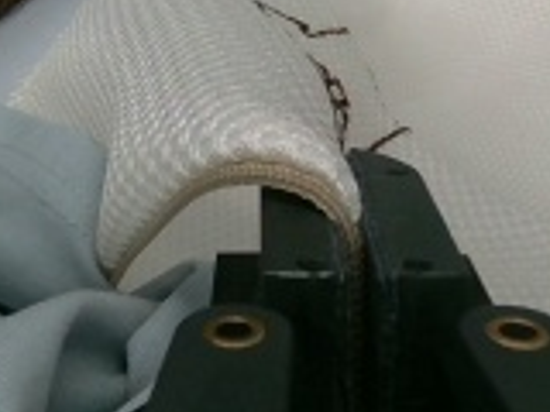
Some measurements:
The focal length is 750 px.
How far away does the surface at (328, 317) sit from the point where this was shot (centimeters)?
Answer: Approximately 8.1 centimeters.
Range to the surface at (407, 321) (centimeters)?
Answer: It's about 7.9 centimeters away.
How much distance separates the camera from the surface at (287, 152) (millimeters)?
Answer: Approximately 99 millimeters.
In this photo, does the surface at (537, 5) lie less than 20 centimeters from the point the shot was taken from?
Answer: no
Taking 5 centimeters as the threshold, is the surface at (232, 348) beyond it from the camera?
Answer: yes
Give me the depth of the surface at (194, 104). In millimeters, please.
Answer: 125 millimeters, roughly.
